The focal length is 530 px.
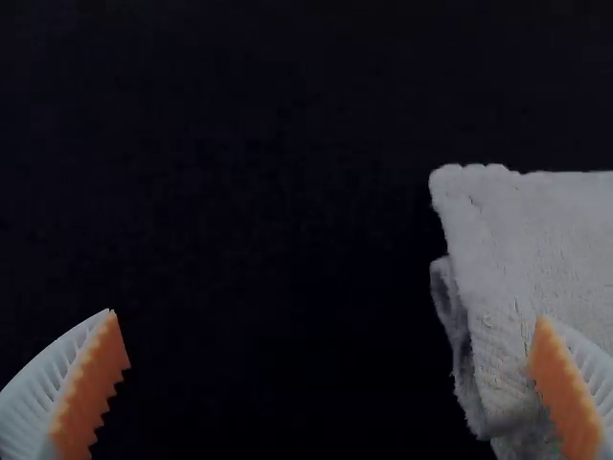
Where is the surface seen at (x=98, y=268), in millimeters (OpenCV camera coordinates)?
(-87, 11, 182)

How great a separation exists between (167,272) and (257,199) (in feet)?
0.143

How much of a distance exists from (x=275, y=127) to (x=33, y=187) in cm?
11.2

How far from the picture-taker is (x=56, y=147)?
0.684 ft

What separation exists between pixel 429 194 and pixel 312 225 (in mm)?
46

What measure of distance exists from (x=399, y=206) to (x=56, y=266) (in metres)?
0.136

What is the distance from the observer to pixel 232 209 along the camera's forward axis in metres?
0.195

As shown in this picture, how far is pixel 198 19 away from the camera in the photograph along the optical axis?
0.245 metres

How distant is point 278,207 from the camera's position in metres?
0.196

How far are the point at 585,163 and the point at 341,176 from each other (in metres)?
0.110

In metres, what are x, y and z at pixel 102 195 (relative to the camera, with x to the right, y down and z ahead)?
(-0.093, -0.018, 0.197)

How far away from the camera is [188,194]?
19.8cm

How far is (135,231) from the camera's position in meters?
0.189

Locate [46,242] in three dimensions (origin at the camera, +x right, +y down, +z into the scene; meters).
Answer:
(-0.115, 0.001, 0.186)

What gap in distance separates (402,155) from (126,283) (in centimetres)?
11.7

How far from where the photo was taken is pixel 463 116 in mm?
218

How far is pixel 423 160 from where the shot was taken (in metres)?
0.206

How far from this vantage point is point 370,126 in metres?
0.214
